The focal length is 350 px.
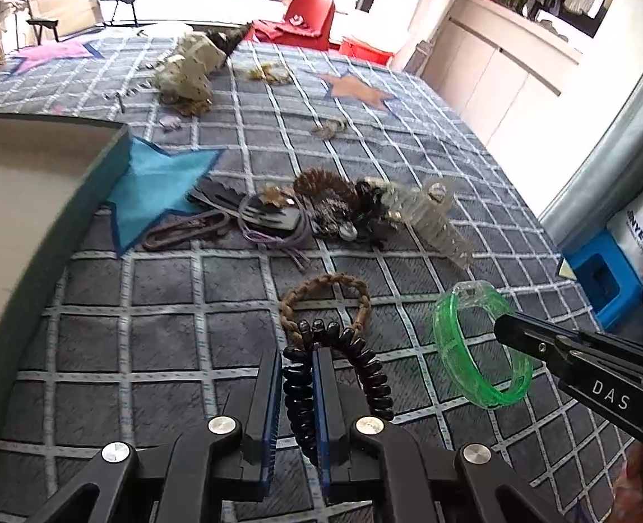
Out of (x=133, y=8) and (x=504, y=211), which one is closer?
(x=504, y=211)

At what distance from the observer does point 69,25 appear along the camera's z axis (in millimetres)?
983

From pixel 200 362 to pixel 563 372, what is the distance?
180 millimetres

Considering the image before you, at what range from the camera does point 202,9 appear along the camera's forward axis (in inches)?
64.26

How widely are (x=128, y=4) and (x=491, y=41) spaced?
1817 mm

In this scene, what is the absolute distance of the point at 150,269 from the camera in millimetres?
189

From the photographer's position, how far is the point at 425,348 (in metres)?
0.21

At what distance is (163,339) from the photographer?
166mm

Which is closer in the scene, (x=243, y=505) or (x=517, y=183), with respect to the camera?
(x=243, y=505)

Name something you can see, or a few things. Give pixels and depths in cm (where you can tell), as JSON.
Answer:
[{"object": "black coil hair tie", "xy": [300, 391]}, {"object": "braided brown ring", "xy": [325, 301]}, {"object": "checked blanket", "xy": [193, 290], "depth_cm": 19.0}]

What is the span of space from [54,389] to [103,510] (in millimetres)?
131

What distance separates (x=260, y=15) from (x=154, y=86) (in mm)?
1981

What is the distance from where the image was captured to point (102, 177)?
195mm

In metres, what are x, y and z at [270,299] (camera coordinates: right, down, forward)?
(-0.030, 0.023, 0.201)

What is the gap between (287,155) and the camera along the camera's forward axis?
29.9 cm

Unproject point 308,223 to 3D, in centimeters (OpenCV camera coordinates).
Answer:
(-0.9, -2.7, 24.9)

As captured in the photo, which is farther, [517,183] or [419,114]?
[517,183]

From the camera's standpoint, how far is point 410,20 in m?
1.75
